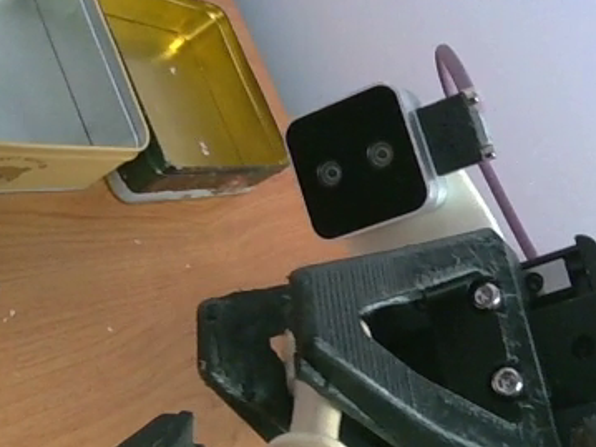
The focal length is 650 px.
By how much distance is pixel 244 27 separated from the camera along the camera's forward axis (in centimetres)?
77.6

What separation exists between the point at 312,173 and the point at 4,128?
0.973 ft

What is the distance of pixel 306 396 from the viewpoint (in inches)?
4.46

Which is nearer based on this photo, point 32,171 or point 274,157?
point 32,171

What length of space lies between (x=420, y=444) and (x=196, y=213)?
1.455 feet

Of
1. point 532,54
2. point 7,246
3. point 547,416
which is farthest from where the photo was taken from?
point 532,54

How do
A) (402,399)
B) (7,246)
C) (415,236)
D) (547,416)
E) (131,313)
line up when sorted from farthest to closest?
(131,313)
(7,246)
(415,236)
(547,416)
(402,399)

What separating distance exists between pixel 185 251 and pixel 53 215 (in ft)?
0.365

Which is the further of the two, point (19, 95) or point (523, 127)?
point (523, 127)

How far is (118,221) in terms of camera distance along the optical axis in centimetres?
47.3

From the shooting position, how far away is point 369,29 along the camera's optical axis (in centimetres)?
78.1

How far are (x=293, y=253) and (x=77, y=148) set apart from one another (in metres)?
0.287

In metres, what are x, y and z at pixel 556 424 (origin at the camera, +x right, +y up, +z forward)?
(0.060, -0.047, 0.144)

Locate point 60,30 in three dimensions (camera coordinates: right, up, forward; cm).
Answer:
(-16.9, 13.8, 48.7)

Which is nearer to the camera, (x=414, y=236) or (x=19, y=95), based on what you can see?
(x=414, y=236)

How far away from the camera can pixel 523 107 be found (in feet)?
2.306

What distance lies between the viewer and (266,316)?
4.92 inches

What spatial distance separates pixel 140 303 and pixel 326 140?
0.948 ft

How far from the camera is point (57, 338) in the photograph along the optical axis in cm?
39.4

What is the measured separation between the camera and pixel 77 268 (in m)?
0.427

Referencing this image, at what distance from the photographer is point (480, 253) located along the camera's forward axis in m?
0.155

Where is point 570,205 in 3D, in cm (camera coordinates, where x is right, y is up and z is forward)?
(30.1, 2.0, 68.9)

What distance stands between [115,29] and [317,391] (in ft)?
1.727
